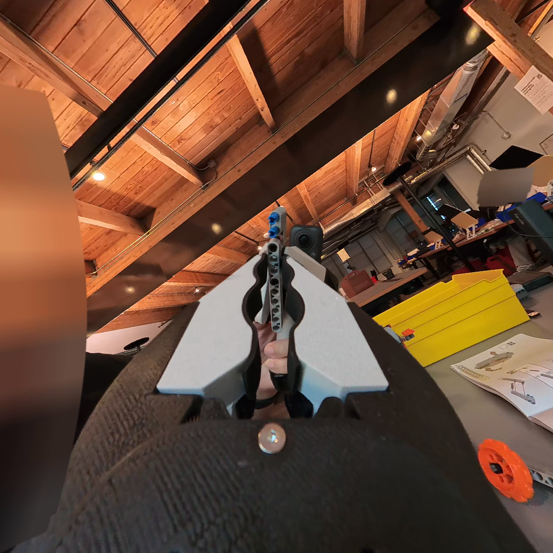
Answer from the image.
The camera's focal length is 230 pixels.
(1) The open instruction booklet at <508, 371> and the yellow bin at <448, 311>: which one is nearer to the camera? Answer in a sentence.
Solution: The open instruction booklet is in front.
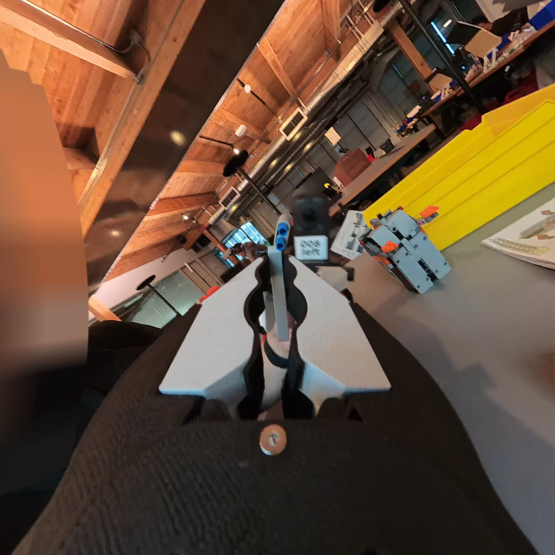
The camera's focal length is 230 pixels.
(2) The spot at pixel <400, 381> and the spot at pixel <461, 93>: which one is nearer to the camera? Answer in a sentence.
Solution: The spot at pixel <400, 381> is in front.
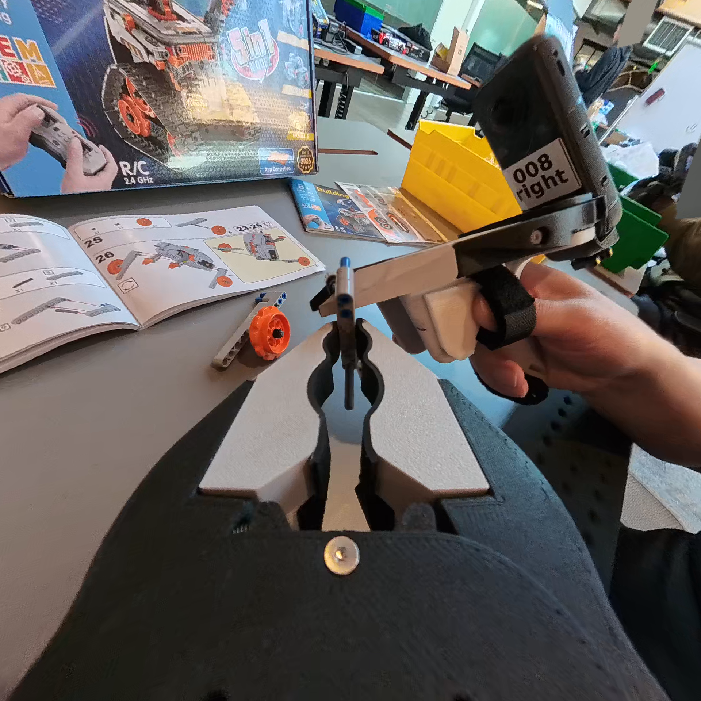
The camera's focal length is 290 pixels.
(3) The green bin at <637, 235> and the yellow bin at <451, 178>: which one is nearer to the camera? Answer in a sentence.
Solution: The yellow bin is in front.
